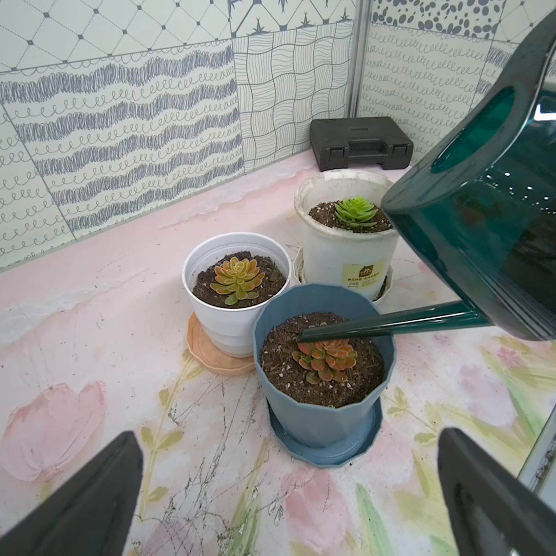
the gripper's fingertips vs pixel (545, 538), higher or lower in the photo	higher
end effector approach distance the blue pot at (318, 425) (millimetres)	125
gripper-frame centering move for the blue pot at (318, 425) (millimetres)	right: 25, down: 150
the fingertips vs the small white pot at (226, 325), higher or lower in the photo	lower
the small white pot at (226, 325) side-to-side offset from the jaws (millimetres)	left: 71
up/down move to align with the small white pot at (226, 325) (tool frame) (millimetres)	down: 119
